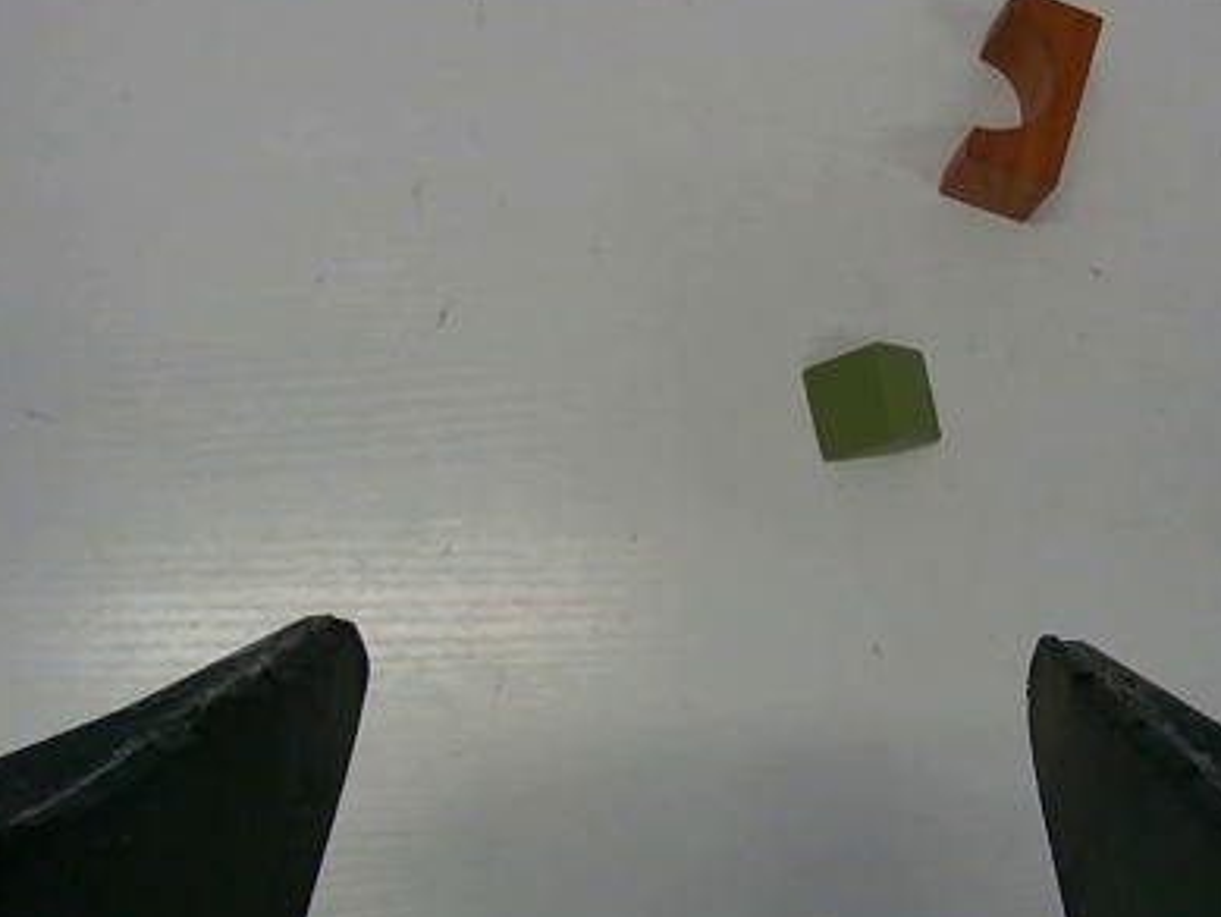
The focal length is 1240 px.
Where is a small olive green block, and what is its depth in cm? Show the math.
Pixel: (874, 390)
Edges: (811, 414), (930, 387)
Size in the image = √((930 - 811)² + (414 - 387)²) = 122 px
Physical size ≈ 3.7 cm
Depth = focal length · physical size / size in the image = 1240 · 3.7 / 122 = 37.6 cm
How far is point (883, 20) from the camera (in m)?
0.399
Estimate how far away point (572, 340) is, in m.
0.370
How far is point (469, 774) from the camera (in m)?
0.347
